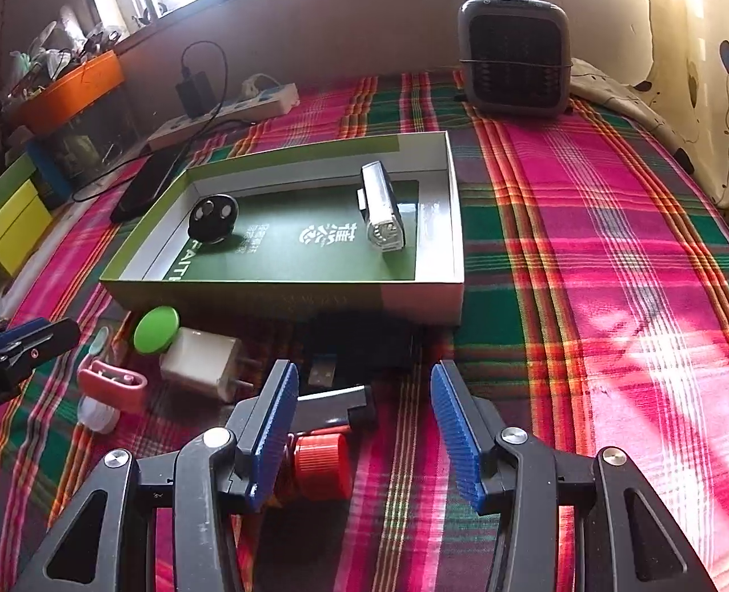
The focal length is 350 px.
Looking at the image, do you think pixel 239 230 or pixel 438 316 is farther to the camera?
pixel 239 230

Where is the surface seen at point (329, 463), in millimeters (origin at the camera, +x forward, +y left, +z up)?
(119, 13, -62)

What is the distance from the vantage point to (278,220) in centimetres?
25.7

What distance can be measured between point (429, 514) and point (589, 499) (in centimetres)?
7.6

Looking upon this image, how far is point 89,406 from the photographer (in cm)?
15.8

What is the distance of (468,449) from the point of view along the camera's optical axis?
0.078m

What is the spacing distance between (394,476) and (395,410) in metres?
0.031

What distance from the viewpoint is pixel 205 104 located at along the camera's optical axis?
0.442 m

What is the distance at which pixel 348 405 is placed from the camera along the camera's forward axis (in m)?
0.149

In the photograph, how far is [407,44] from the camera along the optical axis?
42.5 centimetres

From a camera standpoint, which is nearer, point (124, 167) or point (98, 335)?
point (98, 335)

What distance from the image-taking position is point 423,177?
10.15 inches

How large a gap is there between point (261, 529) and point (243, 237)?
0.654ft

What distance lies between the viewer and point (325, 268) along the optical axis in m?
0.216

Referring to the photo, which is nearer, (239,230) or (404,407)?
(404,407)

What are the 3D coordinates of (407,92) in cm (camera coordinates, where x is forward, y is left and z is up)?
(40.4, -5.7, 26.7)

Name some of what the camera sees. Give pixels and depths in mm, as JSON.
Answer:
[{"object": "green box", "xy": [424, 292], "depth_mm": 156}, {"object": "red-capped bottle", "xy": [323, 466], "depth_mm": 118}, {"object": "round black gadget", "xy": [213, 218], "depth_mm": 249}, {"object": "silver bike light", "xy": [381, 212], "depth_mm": 201}]

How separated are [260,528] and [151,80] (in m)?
0.722
